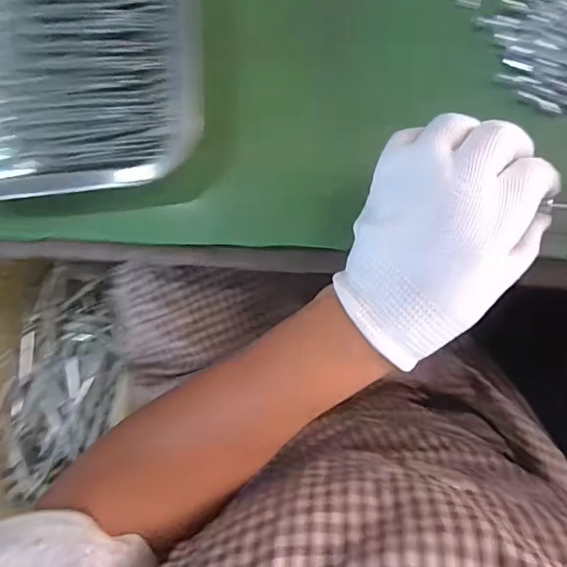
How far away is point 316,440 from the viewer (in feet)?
1.270

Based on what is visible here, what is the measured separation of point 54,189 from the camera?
31.1 cm

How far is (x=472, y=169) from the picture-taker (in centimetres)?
20.4

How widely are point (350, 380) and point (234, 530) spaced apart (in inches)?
3.56

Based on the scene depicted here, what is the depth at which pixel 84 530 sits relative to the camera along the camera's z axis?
0.863 ft

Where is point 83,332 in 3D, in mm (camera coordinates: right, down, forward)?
(-351, 80, 878)

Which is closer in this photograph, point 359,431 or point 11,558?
point 11,558

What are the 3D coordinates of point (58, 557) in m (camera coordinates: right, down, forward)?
(-0.106, 0.129, 0.249)

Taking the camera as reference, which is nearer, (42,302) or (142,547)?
(142,547)

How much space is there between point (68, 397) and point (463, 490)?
766 millimetres

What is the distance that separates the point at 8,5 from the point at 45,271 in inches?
26.53

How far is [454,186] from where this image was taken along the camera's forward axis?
0.671 ft

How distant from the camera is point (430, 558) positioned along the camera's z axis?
0.205 meters

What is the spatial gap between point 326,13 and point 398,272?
233mm

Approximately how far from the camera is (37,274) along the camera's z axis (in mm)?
886

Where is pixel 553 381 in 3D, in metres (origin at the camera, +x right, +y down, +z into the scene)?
(0.305, 0.107, 0.512)

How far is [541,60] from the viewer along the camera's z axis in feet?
0.877

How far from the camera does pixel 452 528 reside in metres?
0.213

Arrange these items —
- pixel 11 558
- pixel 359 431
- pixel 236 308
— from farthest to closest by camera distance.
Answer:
pixel 236 308 > pixel 359 431 > pixel 11 558

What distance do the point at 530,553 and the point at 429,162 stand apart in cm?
17.7

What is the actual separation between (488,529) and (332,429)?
182mm

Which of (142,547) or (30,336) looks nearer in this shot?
(142,547)

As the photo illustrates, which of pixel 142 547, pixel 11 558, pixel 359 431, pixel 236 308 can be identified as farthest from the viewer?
pixel 236 308
